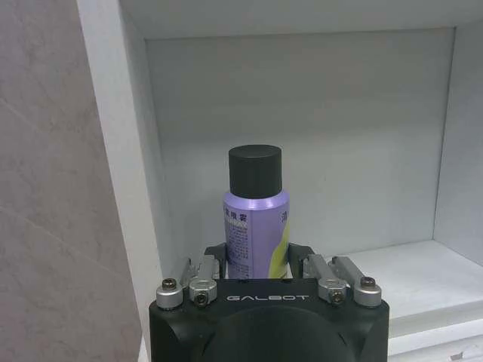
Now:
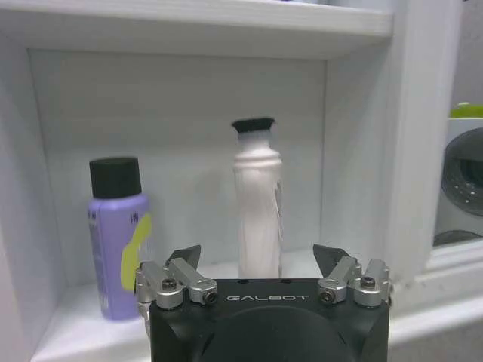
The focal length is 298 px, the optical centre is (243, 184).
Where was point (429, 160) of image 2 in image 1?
out of view
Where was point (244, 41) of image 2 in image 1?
[381, 12]
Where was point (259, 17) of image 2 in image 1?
out of view
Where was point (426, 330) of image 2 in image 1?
out of view
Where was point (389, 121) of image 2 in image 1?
out of view
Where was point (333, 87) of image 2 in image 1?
[461, 57]
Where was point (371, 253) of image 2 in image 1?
out of view
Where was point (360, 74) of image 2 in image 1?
out of view
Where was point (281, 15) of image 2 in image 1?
out of view
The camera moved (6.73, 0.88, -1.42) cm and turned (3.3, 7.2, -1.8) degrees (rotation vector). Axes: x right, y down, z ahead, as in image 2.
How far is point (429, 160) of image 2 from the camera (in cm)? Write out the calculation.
Same point in image 1: out of view, so can't triangulate
Depth by eye ≈ 23.2 cm
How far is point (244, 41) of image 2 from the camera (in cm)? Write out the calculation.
Same point in image 1: (381, 12)
Lens distortion: small
Corrected for the turn = (381, 12) rotated by (-3.3, -7.2, 1.8) degrees = (339, 45)
Parallax in x = 339 − 244 = 95 px
Pixels from centre = 339 − 243 = 96 px
Depth = (focal length × move right − pixels from centre × move ahead) / parallax = (298 × 6.73 − 96 × (-1.42)) / 95 = (2005.54 − (-136.32)) / 95 = 2141.86 / 95 = 22.5 cm
